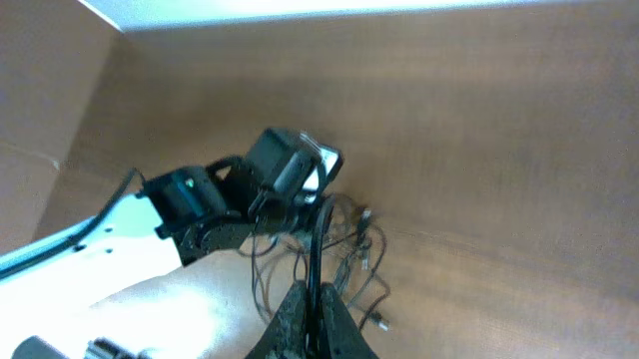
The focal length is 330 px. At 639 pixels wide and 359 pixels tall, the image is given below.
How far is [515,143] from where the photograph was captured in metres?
0.45

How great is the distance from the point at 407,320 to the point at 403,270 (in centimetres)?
6.6

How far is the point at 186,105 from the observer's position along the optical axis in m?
0.74

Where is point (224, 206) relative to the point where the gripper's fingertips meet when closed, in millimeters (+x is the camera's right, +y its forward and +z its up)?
(-83, 196, 9)

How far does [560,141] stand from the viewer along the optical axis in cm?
43.2

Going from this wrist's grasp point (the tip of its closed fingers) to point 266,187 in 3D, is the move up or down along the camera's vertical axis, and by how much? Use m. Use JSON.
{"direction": "up", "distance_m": 0.026}

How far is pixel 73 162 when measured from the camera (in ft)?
2.79

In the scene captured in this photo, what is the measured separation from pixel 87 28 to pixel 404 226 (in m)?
0.95

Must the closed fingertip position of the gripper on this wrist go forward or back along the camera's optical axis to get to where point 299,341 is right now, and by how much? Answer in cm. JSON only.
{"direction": "back", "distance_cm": 3.2}

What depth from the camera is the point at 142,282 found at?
2.104 feet

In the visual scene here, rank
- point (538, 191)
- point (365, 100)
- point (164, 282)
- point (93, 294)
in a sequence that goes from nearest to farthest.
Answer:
point (93, 294)
point (538, 191)
point (365, 100)
point (164, 282)

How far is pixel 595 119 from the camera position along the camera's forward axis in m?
0.42

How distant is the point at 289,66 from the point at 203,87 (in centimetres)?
22.1

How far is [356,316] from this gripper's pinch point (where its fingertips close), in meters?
0.41

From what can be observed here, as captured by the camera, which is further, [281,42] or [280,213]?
[281,42]

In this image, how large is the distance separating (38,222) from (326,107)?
32.09 inches

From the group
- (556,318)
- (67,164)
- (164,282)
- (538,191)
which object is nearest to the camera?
(556,318)

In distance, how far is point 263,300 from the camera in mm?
532

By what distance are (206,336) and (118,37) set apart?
0.86 m

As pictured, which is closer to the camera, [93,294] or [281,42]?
[93,294]

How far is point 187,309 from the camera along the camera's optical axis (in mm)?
584

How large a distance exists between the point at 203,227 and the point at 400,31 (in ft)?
1.63

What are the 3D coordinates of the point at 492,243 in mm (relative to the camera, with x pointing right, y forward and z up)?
(234, 429, -87)

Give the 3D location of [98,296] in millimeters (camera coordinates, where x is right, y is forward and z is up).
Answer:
(-173, 254, -94)

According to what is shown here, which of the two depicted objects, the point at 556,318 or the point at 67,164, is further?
the point at 67,164

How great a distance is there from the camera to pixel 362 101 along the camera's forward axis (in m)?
0.57

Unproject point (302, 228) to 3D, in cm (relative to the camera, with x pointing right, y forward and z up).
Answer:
(-1.9, 41.4, -6.4)
